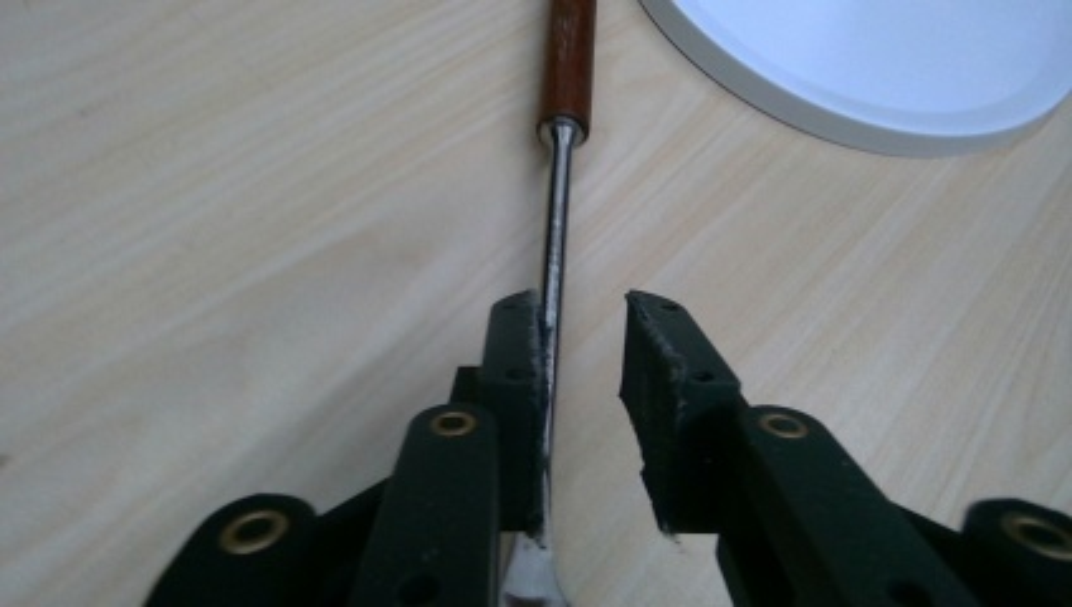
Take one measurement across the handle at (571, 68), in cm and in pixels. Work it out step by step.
Real size ≈ 1.6 cm
Edges: (544, 66), (592, 71)
Size in the image = √((592 − 544)² + (71 − 66)²) = 48 px
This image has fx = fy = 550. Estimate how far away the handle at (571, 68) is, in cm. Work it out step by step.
Depth = focal length × real size ÷ size in the image = 550 × 1.6 ÷ 48 = 18.3 cm
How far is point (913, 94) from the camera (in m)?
0.208
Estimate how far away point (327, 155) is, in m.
0.176
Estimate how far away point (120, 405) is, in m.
0.141
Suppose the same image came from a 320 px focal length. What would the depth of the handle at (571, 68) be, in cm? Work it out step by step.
Depth = focal length × real size ÷ size in the image = 320 × 1.6 ÷ 48 = 10.7 cm
